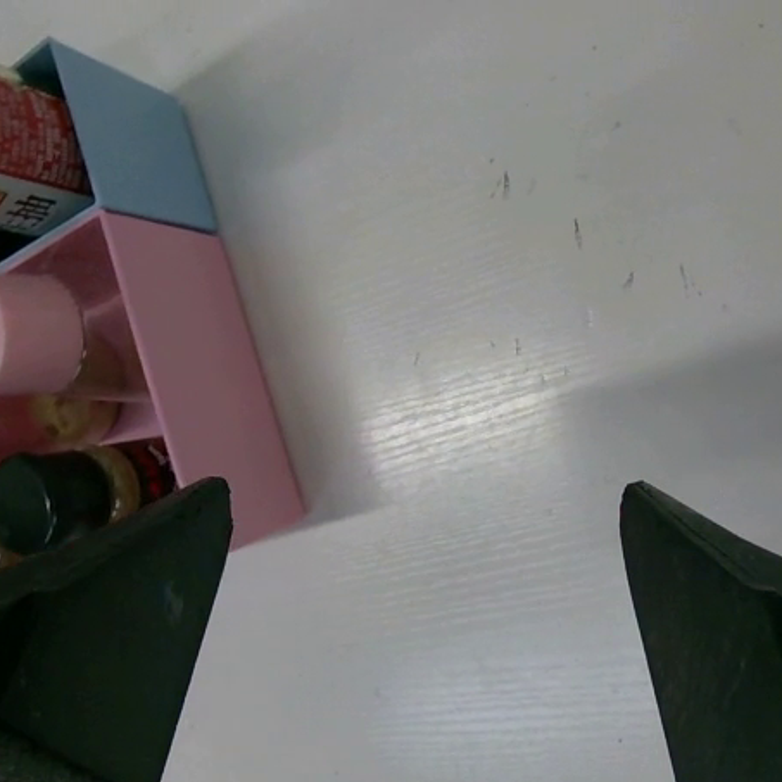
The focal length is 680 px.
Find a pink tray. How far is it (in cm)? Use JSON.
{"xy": [154, 280], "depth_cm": 28.3}
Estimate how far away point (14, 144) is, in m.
0.251
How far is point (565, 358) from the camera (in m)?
0.276
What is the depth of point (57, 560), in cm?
9.7
